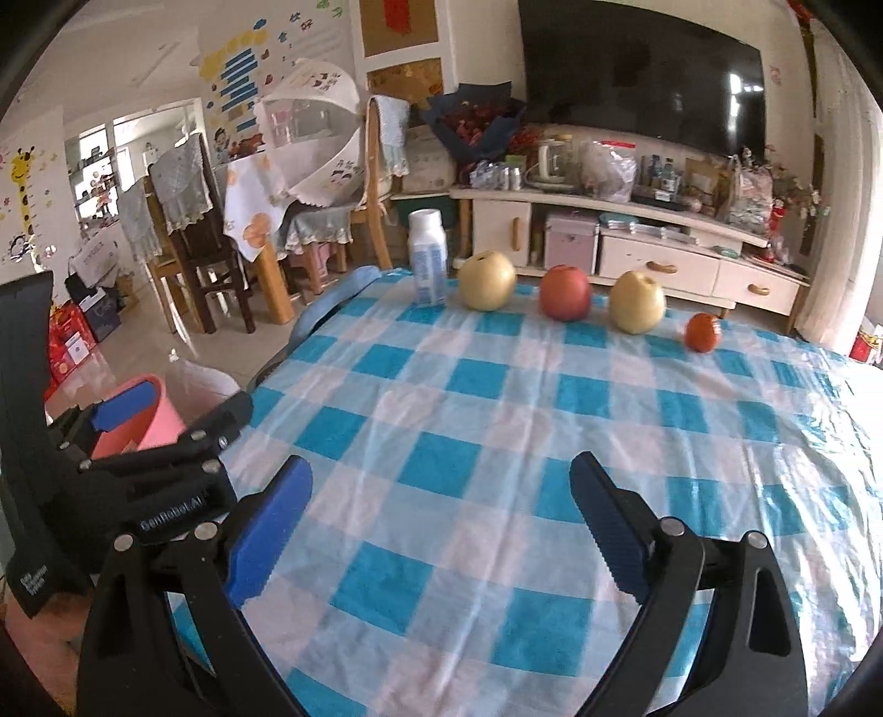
Q: If a tracker's offset is estimated x minus true x (rightward positive), and it put the estimate on the apple when the truth was the white bottle @ <428, 265>, is the offset negative or positive?
A: Positive
Q: In the horizontal range covered by the white bottle @ <428, 265> and the apple, is the white bottle @ <428, 265> at the right or left end?
A: Left
